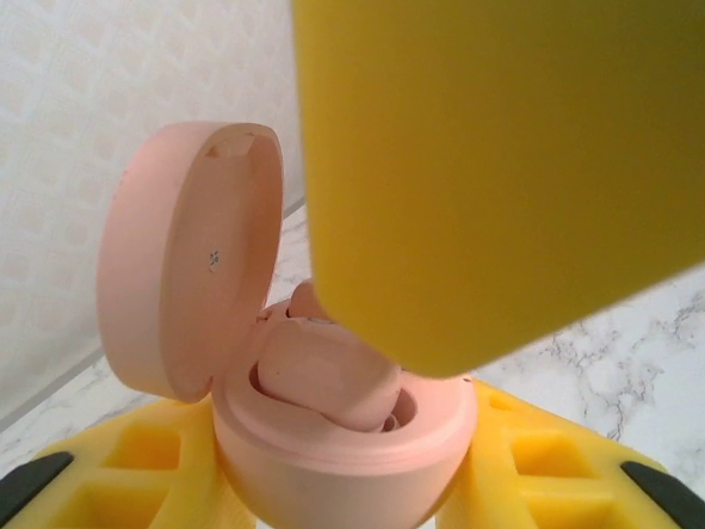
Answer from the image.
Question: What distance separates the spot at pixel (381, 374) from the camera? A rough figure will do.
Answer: Roughly 6cm.

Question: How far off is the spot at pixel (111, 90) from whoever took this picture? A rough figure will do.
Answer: Roughly 47cm.

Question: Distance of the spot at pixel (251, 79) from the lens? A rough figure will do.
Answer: Roughly 64cm.

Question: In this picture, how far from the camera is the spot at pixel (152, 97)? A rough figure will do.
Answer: Roughly 51cm.

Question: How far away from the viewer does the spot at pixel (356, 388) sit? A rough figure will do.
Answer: Roughly 6cm.

